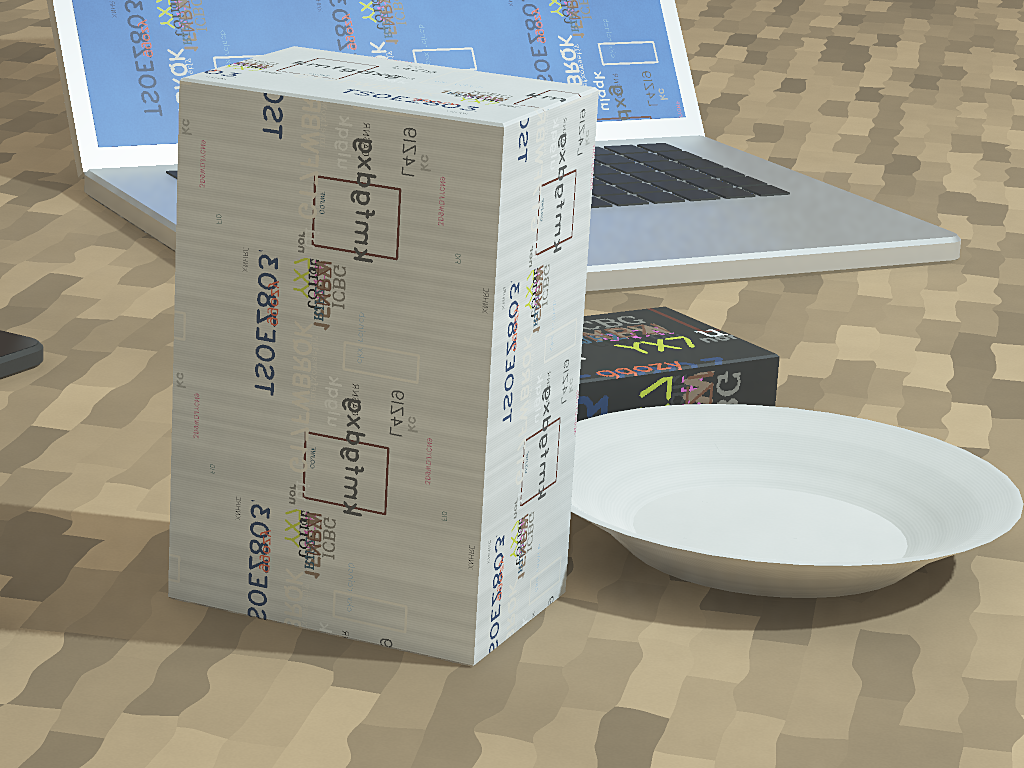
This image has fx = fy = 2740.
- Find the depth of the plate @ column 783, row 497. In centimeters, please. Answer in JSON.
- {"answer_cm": 87.3}
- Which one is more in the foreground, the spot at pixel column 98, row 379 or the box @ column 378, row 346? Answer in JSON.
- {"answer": "box @ column 378, row 346"}
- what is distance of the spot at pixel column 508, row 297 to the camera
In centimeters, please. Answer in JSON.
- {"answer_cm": 71.4}
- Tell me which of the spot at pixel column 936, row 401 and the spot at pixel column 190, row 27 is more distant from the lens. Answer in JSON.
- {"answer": "spot at pixel column 190, row 27"}
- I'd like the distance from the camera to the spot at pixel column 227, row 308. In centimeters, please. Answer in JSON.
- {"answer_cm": 73.9}
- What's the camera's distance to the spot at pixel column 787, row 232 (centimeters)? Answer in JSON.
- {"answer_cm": 119.0}
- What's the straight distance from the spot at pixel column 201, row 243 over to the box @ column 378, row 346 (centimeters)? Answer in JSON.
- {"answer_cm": 5.8}
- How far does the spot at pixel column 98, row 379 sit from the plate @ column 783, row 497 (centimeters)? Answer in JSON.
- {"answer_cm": 25.3}
